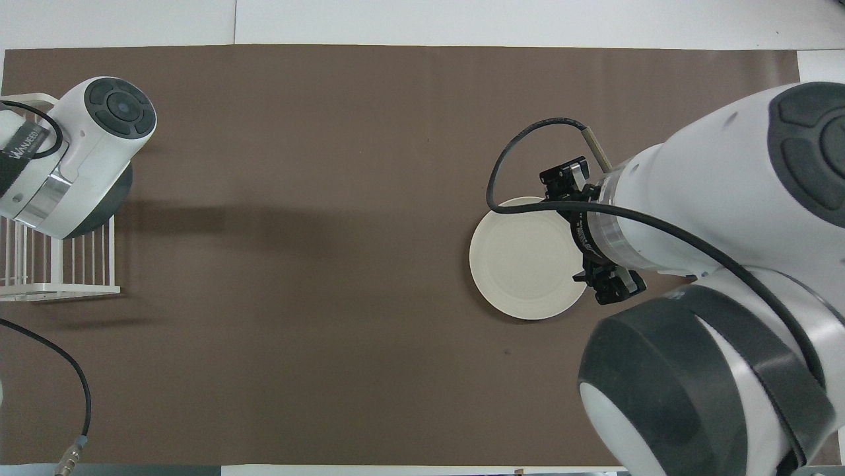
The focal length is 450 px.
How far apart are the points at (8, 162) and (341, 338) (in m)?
0.546
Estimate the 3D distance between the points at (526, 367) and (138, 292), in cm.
73.6
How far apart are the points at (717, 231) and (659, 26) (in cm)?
86.7
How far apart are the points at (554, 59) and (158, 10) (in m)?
0.804
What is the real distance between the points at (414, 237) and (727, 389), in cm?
67.7
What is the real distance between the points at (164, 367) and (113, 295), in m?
0.167
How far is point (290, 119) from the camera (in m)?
0.885
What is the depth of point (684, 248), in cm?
26.1
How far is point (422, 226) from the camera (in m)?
0.862
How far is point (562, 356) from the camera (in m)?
0.838
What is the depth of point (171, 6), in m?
0.917
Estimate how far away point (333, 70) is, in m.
0.892
